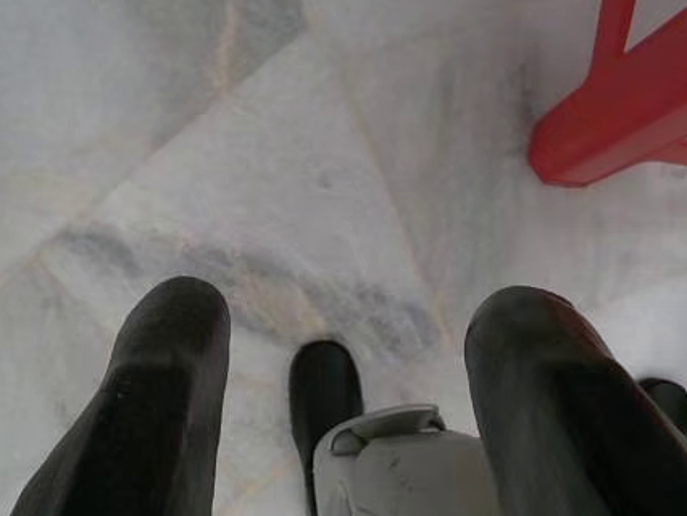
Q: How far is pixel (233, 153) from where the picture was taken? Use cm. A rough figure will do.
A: 66 centimeters
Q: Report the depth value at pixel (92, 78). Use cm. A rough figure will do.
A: 66 centimeters
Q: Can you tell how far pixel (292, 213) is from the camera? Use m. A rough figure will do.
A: 0.66 meters
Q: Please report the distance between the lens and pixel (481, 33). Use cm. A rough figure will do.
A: 69 centimeters
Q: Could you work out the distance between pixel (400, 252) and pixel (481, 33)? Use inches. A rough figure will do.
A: 9 inches
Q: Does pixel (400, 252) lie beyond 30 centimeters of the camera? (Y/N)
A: Y
